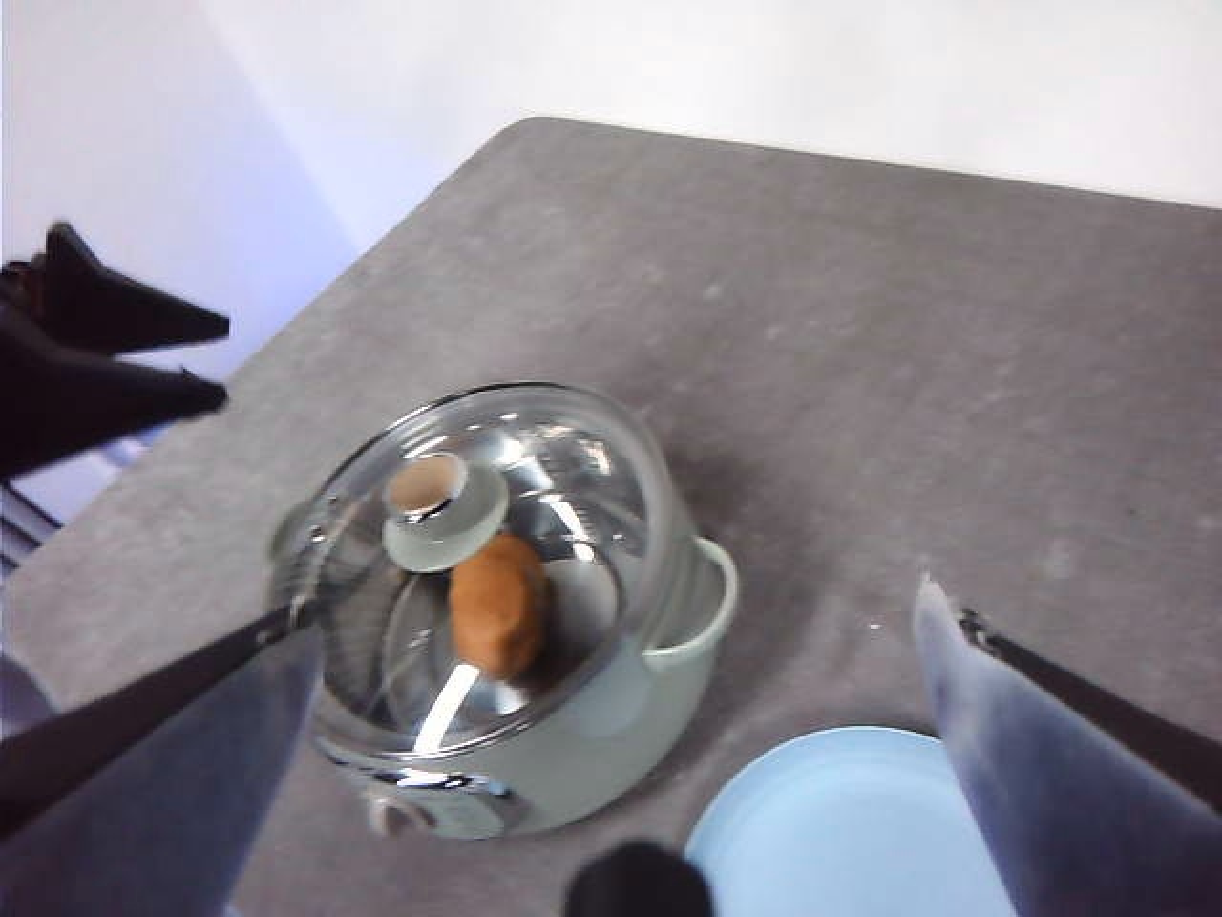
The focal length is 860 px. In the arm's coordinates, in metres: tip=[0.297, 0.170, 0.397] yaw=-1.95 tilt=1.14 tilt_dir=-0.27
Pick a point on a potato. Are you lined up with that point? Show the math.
Potato: pixel (501, 604)
Spot straight below the gripper: below the image
Offset right in the image ~ -0.136 m
Offset up in the image ~ 0.198 m
Image right, in the arm's axes = (cos(yaw), sin(yaw)) = (cos(-1.95), sin(-1.95)) = (-0.370, -0.929)
Image up, in the arm's axes = (-sin(yaw), cos(yaw)) = (0.929, -0.370)
Move = offset right * image right + offset up * image up = -0.136 * (-0.370, -0.929) + 0.198 * (0.929, -0.370) = (0.234, 0.053) m
New position = tip + move = (0.297, 0.170) + (0.234, 0.053) = (0.531, 0.223) m
Length of the move = sqrt(0.234**2 + 0.053**2) = 0.240 m
Lined up (within 0.02 m)? 0.240 >= 0.02, so no
